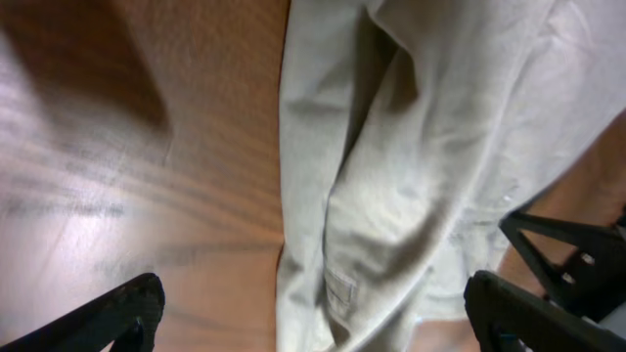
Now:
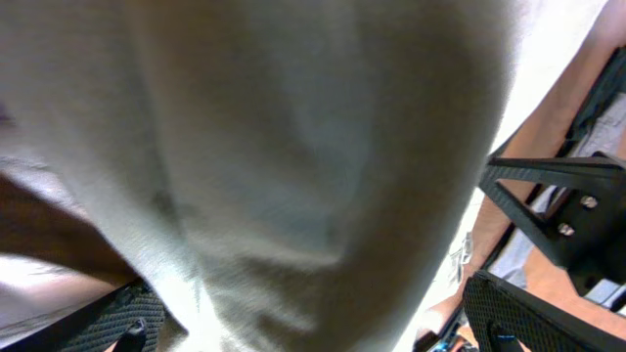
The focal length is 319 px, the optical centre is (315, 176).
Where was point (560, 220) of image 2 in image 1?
[565, 271]
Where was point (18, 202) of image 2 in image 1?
[265, 193]
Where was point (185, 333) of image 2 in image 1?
[296, 278]
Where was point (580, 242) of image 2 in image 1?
[579, 291]
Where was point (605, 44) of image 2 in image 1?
out of view
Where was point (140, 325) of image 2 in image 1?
on the gripper
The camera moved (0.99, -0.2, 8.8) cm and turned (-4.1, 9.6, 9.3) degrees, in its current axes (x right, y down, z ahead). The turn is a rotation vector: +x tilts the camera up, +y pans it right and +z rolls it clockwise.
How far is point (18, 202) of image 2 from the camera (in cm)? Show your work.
Same point in image 1: (265, 193)
Lens distortion: small
Without the rotation = (265, 193) rotated by (4.1, -9.6, -9.3) degrees = (210, 183)
Disparity in x = 210 - 18 = 192 px
Pixels from centre = 210 - 315 = -105 px
Depth = (focal length * move right - pixels from centre * move ahead) / disparity = (319 * 0.99 - (-105) * 8.8) / 192 = (315.81 - (-924)) / 192 = 1239.81 / 192 = 6.5 cm
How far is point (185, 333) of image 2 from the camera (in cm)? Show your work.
Same point in image 1: (296, 278)
Lens distortion: small
Without the rotation = (296, 278) rotated by (4.1, -9.6, -9.3) degrees = (258, 261)
Disparity in x = 258 - 185 = 73 px
Pixels from centre = 258 - 315 = -57 px
Depth = (focal length * move right - pixels from centre * move ahead) / disparity = (319 * 0.99 - (-57) * 8.8) / 73 = (315.81 - (-501.6)) / 73 = 817.41 / 73 = 11.2 cm
